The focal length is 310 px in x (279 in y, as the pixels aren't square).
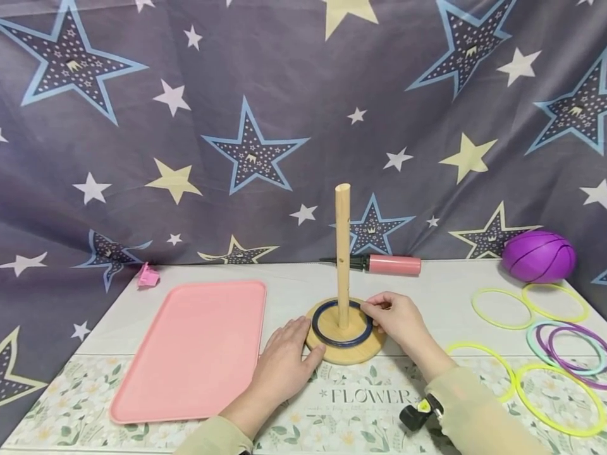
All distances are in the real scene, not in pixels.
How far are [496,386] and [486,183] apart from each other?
424 millimetres

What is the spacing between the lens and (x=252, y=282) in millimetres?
718

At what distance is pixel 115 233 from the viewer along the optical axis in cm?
65.1

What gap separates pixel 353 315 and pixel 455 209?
349mm

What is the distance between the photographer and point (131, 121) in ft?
1.870

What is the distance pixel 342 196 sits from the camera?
39.5 centimetres

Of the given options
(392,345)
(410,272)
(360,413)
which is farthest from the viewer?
(410,272)

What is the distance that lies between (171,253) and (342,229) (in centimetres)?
51.0

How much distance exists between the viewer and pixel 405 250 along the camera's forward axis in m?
0.740

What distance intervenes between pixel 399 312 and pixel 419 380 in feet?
0.399

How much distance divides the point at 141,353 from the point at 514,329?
2.257ft

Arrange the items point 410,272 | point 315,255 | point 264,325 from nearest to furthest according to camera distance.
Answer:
point 264,325 < point 410,272 < point 315,255

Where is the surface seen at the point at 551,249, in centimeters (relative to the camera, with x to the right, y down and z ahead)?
(48.8, 4.7, 57.9)

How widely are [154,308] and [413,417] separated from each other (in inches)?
21.60

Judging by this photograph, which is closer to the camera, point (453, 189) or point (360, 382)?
point (360, 382)

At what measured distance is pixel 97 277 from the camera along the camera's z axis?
0.653 m

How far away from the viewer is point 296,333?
1.763 ft

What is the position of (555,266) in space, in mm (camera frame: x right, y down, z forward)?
(495, 84, 576)

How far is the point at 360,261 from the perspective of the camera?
2.380 ft

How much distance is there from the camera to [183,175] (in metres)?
0.630

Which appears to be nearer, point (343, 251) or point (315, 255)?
point (343, 251)

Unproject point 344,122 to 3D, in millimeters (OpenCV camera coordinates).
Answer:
(70, -198, 518)
